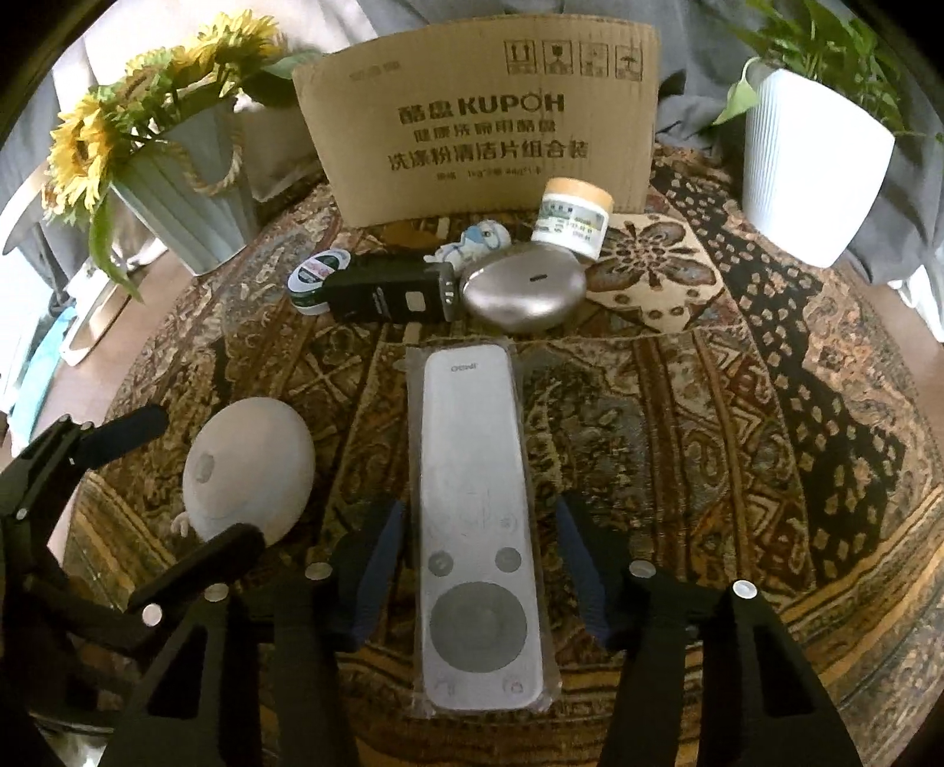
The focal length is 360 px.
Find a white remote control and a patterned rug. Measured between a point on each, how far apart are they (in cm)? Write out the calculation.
White remote control: at (479, 629), depth ≈ 9.8 cm
Patterned rug: at (723, 390), depth ≈ 14.1 cm
Gap across the image ≈ 13.7 cm
Depth gap = 14.1 − 9.8 = 4.3 cm
Total distance = √(gap across the image² + depth gap²) = √(13.7² + 4.3²) = 14.4 cm
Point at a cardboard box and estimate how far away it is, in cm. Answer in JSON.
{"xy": [460, 115], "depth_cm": 17.5}
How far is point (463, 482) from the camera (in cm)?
12.7
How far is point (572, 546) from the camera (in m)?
0.093
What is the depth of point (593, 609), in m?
0.071
